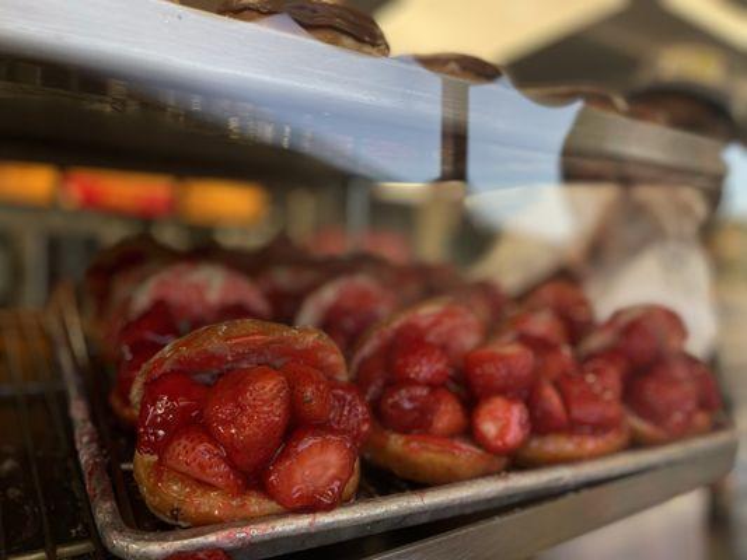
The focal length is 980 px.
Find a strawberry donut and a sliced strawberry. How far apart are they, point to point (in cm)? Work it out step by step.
Strawberry donut: pixel (245, 423), depth: about 40.8 cm
Sliced strawberry: pixel (248, 415), depth: about 40.9 cm
Difference across the image: about 0.4 cm
Depth difference = 40.9 - 40.8 = 0.1 cm
Distance = sqrt(difference across the image^2 + depth difference^2) = sqrt(0.4^2 + 0.1^2) = 0.4 cm
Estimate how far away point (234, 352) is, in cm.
43.5
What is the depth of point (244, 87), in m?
0.409
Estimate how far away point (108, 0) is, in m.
0.370
